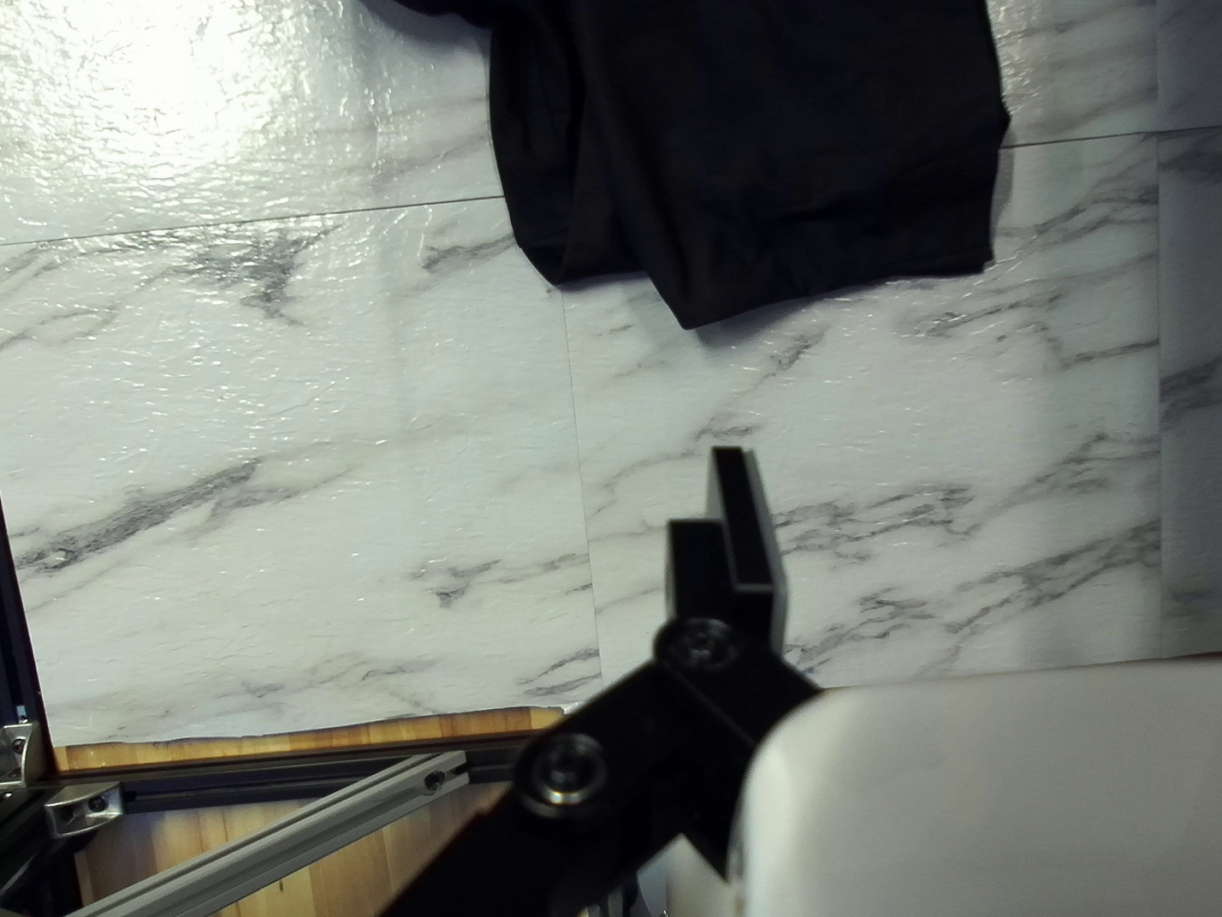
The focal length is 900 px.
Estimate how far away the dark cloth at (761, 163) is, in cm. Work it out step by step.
Real span ~ 24.7 cm
Edges: (498, 163), (996, 163)
Span in the image = 996 - 498 = 498 px
Distance from the camera = focal length * real span / span in the image = 900 * 24.7 / 498 = 44.6 cm
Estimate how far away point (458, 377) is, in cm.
46.8
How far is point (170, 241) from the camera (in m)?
0.456
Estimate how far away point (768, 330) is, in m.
0.466
